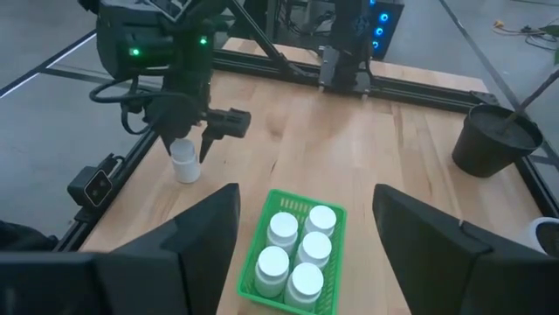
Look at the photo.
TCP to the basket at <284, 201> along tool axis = 27.6cm
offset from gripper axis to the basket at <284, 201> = 0.4cm to the left, then 15.5cm down
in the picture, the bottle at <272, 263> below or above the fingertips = below
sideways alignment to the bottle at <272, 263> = 1.8cm to the left
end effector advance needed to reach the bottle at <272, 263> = 16.5cm
